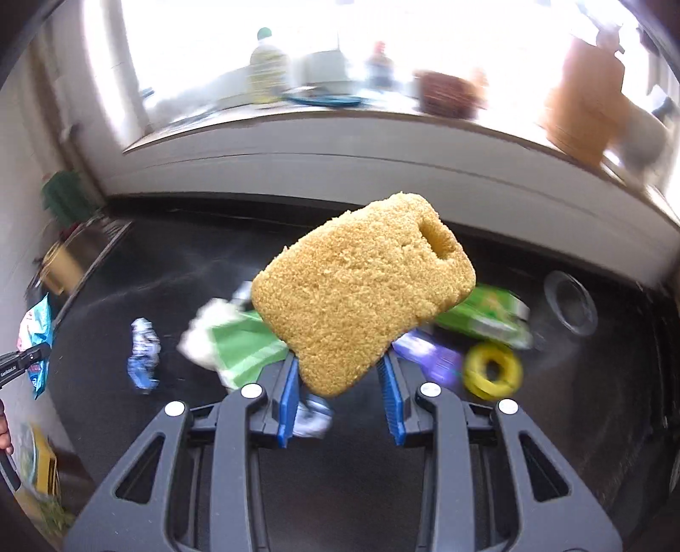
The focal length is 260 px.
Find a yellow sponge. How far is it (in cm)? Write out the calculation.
Pixel: (383, 267)
Edges: (317, 228), (399, 335)
Span in the image = √((399 - 317)² + (335 - 228)²) = 135 px
Real span ≈ 5.6 cm
Distance from the camera = focal length × real span / span in the image = 260 × 5.6 / 135 = 10.8 cm
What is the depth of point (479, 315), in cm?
23.6
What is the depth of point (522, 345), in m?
0.237
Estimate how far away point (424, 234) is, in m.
0.113
